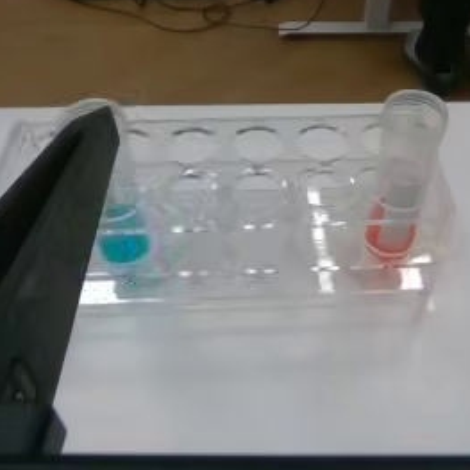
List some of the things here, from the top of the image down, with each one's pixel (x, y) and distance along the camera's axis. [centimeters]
- tube with red liquid: [413, 124], 27.1 cm
- tube with blue liquid: [122, 238], 30.4 cm

